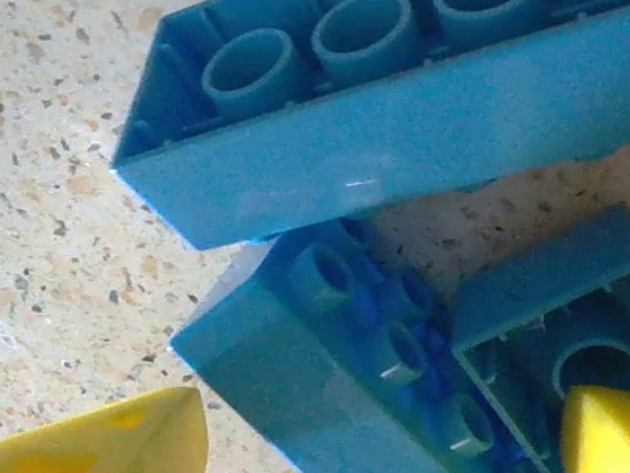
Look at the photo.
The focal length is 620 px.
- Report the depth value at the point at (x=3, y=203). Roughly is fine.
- Somewhere near 13 centimetres.
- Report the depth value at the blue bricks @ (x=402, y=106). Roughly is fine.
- Somewhere near 6 centimetres.
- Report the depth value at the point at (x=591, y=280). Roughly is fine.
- Somewhere near 8 centimetres.
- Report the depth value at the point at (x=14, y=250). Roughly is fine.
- Somewhere near 13 centimetres.
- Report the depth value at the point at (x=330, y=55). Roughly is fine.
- Somewhere near 7 centimetres.
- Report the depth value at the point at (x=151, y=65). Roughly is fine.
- Somewhere near 9 centimetres.
